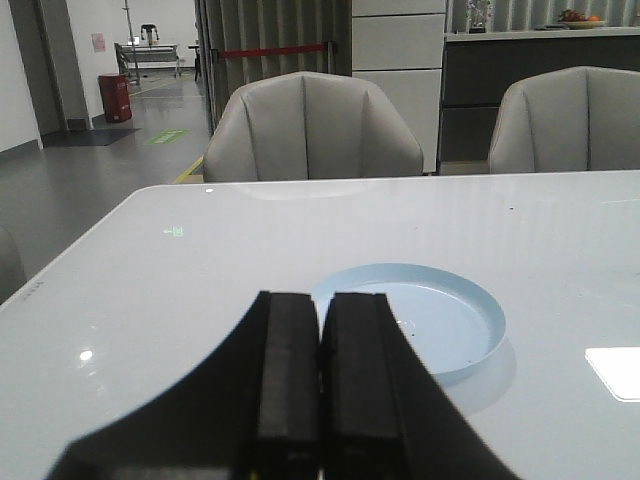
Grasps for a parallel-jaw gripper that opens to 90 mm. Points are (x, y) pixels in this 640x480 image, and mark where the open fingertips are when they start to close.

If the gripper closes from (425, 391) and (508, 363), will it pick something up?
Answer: No

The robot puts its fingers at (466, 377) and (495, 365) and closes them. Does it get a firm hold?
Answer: No

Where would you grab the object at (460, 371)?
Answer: [[455, 366], [481, 388]]

